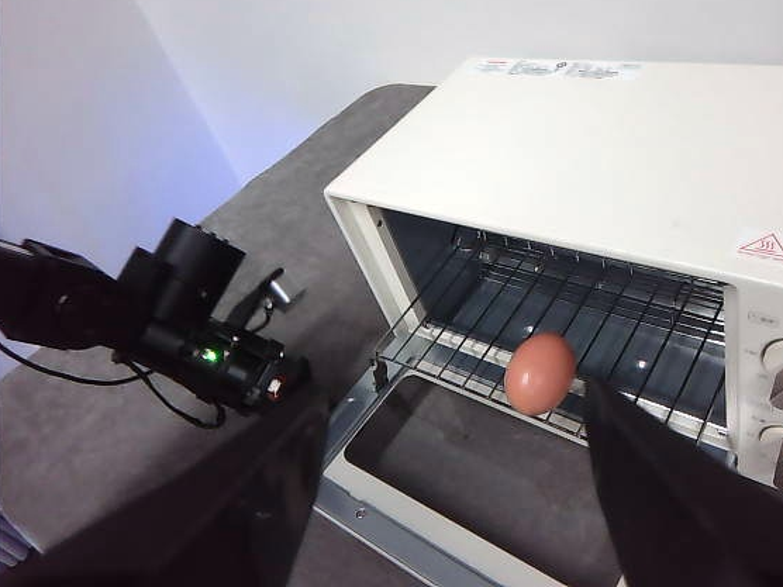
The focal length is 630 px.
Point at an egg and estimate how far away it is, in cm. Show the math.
Location: (541, 373)
Edge pixels: (520, 411), (558, 335)
Span in the image = √((558 − 520)² + (411 − 335)²) = 85 px
True span ≈ 6.0 cm
Depth = focal length × true span ÷ span in the image = 630 × 6.0 ÷ 85 = 44.5 cm
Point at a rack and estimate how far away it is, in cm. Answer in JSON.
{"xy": [585, 320], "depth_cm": 54.4}
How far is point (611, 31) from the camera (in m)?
0.79
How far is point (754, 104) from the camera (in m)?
0.41
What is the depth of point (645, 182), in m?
0.38
